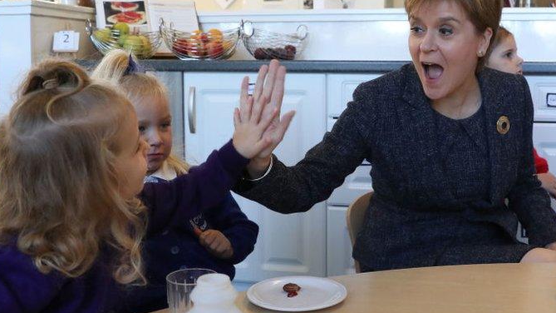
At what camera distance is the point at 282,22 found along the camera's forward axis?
3.04 metres

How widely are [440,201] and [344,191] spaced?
103cm

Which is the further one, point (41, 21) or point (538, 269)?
point (41, 21)

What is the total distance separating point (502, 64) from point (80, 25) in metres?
1.77

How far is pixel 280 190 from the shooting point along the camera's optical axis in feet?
4.63

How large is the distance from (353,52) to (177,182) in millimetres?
1867

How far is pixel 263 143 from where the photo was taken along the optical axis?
1.21m

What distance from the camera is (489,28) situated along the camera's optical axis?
164 centimetres

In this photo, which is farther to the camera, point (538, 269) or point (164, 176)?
point (164, 176)

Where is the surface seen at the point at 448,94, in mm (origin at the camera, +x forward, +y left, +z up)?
(1638, -381, 138)

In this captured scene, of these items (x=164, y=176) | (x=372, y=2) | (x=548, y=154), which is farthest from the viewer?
(x=372, y=2)

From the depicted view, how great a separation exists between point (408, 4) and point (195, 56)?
4.42 feet

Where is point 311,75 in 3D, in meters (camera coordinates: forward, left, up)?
(2.62, -0.12, 0.29)

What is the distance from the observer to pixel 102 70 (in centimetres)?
150

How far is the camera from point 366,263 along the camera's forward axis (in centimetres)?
159

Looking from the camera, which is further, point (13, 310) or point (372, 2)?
point (372, 2)

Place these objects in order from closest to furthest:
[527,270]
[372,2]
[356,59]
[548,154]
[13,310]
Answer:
[13,310] → [527,270] → [548,154] → [356,59] → [372,2]

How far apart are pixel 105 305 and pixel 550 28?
233cm

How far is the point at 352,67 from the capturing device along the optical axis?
2.53 meters

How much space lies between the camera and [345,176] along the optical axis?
5.35ft

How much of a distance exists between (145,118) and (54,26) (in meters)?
1.56

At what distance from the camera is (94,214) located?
3.09 ft

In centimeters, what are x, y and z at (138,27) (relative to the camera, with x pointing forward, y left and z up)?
(302, 57, 52)
